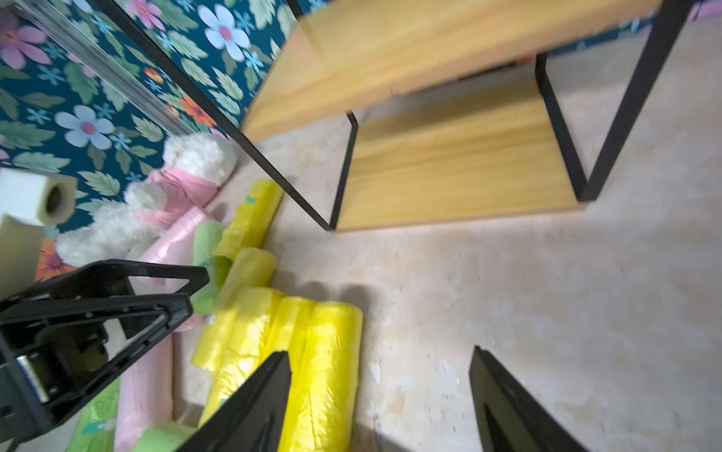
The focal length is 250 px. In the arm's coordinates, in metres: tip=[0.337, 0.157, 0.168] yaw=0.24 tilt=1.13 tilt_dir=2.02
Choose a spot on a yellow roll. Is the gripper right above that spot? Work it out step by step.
Yellow roll: at (244, 234)
Going straight down, the gripper lands at: (451, 393)
Error right in the picture ≈ -0.261 m
Error up in the picture ≈ 0.187 m
Picture right, in the arm's axes = (cos(yaw), sin(yaw)) = (cos(0.24), sin(0.24)) = (0.971, 0.238)
Picture up, in the arm's axes = (-sin(yaw), cos(yaw)) = (-0.238, 0.971)
Move = error right * picture right + error up * picture up = -0.261 * (0.971, 0.238) + 0.187 * (-0.238, 0.971) = (-0.298, 0.119) m
Target = tip + move = (0.337, 0.157) + (-0.298, 0.119) = (0.039, 0.276) m
Length of the move = sqrt((-0.298)^2 + 0.119^2) = 0.321 m
Lined up (within 0.02 m)? 0.321 >= 0.02, so no
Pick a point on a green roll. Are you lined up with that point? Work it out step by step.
Green roll: at (209, 232)
Going straight down, the gripper lands at: (451, 393)
Error right in the picture ≈ -0.331 m
Error up in the picture ≈ 0.201 m
Picture right, in the arm's axes = (cos(yaw), sin(yaw)) = (cos(0.24), sin(0.24)) = (0.971, 0.238)
Picture up, in the arm's axes = (-sin(yaw), cos(yaw)) = (-0.238, 0.971)
Move = error right * picture right + error up * picture up = -0.331 * (0.971, 0.238) + 0.201 * (-0.238, 0.971) = (-0.369, 0.116) m
Target = tip + move = (0.337, 0.157) + (-0.369, 0.116) = (-0.032, 0.273) m
Length of the move = sqrt((-0.369)^2 + 0.116^2) = 0.387 m
Lined up (within 0.02 m)? 0.387 >= 0.02, so no
